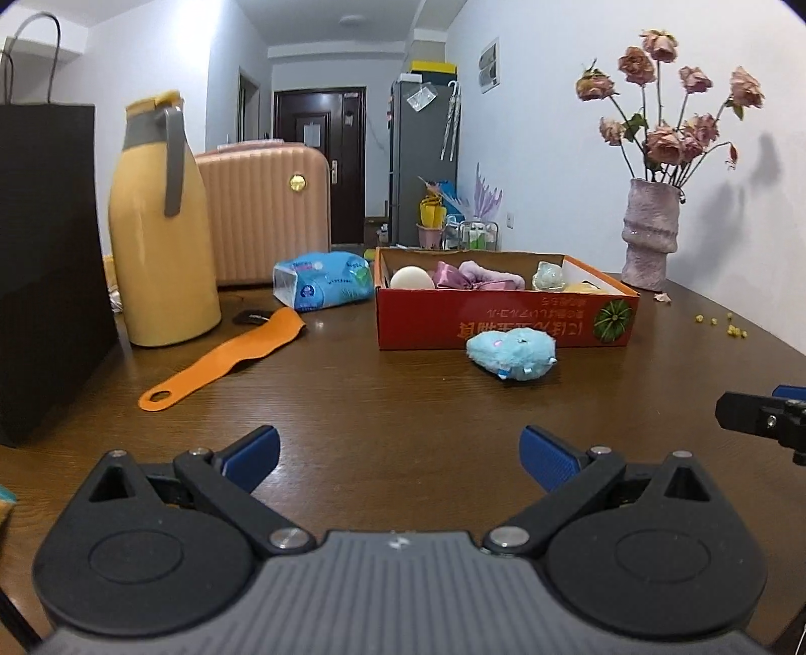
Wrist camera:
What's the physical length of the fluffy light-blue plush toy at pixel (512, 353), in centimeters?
8.9 cm

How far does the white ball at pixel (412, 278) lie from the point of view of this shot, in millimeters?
496 mm

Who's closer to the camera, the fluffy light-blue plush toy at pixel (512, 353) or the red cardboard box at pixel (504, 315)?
the fluffy light-blue plush toy

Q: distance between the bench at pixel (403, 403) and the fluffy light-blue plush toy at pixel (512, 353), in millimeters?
111 mm

